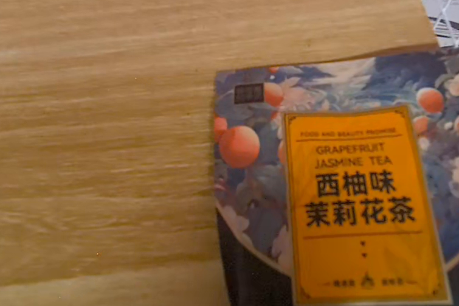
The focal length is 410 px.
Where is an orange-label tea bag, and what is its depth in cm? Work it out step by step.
Location: (367, 256)
Opposite edges: (290, 212), (429, 204)
Size in pixels = √((429 - 290)² + (212 - 204)²) = 139 px
Real size ≈ 3.6 cm
Distance = focal length · real size / size in pixels = 410 · 3.6 / 139 = 10.6 cm
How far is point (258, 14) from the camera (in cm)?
15.0
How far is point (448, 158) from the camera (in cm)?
11.2
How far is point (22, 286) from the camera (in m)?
0.11
